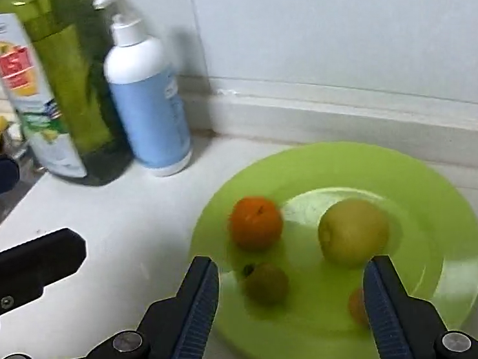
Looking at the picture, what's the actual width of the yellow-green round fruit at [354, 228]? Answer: Approx. 4.9 centimetres
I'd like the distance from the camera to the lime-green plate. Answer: Approx. 23.7 centimetres
